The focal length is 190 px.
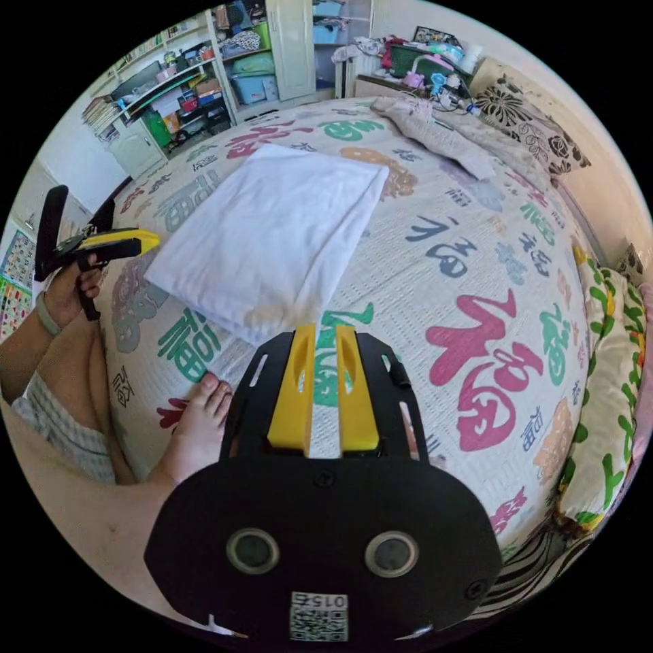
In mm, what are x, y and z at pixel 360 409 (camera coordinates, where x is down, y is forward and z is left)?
(30, 70, -13)

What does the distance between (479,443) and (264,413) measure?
0.855 ft

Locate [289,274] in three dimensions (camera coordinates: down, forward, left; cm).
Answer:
(-6.7, 21.3, 4.5)

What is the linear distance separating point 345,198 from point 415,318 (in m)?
0.197

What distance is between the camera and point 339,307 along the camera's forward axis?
204 millimetres

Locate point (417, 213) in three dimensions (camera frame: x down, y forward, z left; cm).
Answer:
(-17.8, 23.6, -13.3)

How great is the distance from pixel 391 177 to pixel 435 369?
31.7 cm

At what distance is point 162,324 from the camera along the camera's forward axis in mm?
212

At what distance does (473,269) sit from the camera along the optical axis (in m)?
0.216

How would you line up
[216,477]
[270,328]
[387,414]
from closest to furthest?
[216,477], [387,414], [270,328]

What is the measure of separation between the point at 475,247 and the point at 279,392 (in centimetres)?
32.7

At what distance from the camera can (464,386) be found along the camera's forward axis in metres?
0.184

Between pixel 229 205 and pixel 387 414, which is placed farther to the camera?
pixel 229 205

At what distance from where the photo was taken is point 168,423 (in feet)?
0.660

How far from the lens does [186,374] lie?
0.207m

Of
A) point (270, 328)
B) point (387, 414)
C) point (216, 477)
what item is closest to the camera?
point (216, 477)

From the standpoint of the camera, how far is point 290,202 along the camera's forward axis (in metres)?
0.237

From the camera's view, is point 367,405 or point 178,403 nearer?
point 367,405

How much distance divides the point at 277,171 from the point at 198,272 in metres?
0.220

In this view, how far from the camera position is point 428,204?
0.243 m

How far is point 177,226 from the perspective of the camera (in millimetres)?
239

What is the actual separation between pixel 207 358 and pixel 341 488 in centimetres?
22.4
